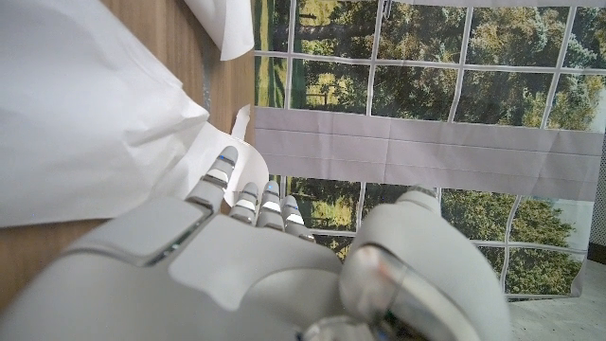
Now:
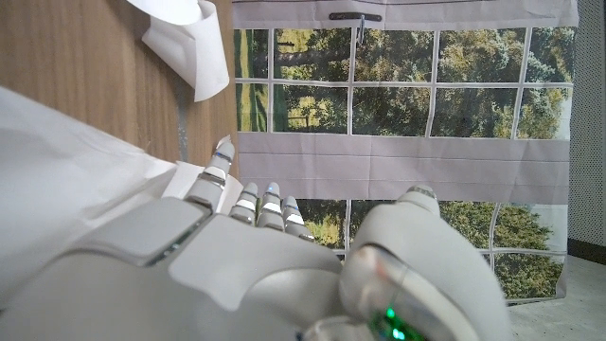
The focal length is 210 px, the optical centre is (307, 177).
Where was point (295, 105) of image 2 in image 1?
[314, 82]
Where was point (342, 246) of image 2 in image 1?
[353, 229]
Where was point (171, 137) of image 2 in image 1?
[196, 95]
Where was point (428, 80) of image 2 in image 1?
[456, 60]
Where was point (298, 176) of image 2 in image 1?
[313, 155]
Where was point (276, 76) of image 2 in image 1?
[295, 50]
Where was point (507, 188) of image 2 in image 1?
[530, 181]
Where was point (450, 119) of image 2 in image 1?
[476, 104]
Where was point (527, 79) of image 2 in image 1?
[566, 63]
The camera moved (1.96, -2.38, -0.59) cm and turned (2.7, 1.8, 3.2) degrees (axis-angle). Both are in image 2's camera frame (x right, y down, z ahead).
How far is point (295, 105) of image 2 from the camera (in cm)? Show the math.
Match in image 1: (314, 82)
Lens distortion: small, but non-square pixels can throw off triangulation
Depth: about 52.4 cm
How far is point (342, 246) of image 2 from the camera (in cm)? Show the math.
Match in image 1: (353, 229)
Lens distortion: small
Without the rotation = (353, 229) rotated by (-2.7, -1.8, -3.2) degrees = (350, 237)
Parallax in y = 237 - 246 = -9 px, too small to triangulate
Depth: about 54.3 cm
